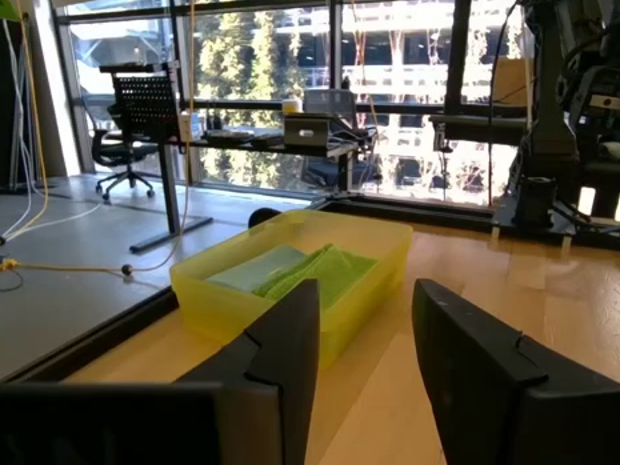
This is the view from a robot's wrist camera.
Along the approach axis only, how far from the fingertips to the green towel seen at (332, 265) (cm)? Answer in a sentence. The axial distance from the jaws to the green towel seen at (332, 265) is 36.5 centimetres.
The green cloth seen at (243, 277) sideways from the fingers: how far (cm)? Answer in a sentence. With respect to the gripper tips, the lateral displacement of the green cloth seen at (243, 277) is 11.1 centimetres left.
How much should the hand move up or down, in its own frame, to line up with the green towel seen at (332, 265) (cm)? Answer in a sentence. For the arm to point straight at the green towel seen at (332, 265), its up/down shift in the tool frame is 15.7 centimetres down.
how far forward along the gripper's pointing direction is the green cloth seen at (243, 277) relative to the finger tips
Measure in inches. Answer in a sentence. Only counting the approach direction, the green cloth seen at (243, 277) is forward of the fingertip plane by 13.9 inches.
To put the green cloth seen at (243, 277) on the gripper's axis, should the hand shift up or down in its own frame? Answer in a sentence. In the gripper's own frame, the vertical direction toward the green cloth seen at (243, 277) is down.
